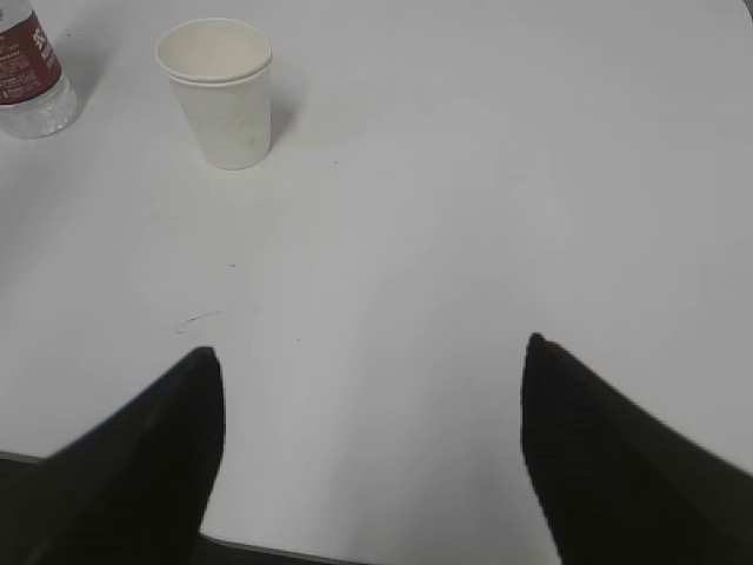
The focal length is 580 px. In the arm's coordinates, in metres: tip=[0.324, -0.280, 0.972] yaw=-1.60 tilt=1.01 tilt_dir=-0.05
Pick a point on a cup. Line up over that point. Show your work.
Cup: at (218, 93)
Where the gripper would land: (358, 537)
Error right in the image ≈ -0.090 m
Error up in the image ≈ 0.252 m
Image right, in the arm's axes = (cos(yaw), sin(yaw)) = (cos(-1.60), sin(-1.60)) = (-0.029, -1.000)
Image up, in the arm's axes = (-sin(yaw), cos(yaw)) = (1.000, -0.029)
Move = error right × image right + error up × image up = -0.090 × (-0.029, -1.000) + 0.252 × (1.000, -0.029) = (0.255, 0.083) m
New position = tip + move = (0.324, -0.280) + (0.255, 0.083) = (0.579, -0.197) m
Length of the move = √(0.255² + 0.083²) = 0.268 m
Lined up before moving (within 0.02 m)? 0.268 ≥ 0.02, so no
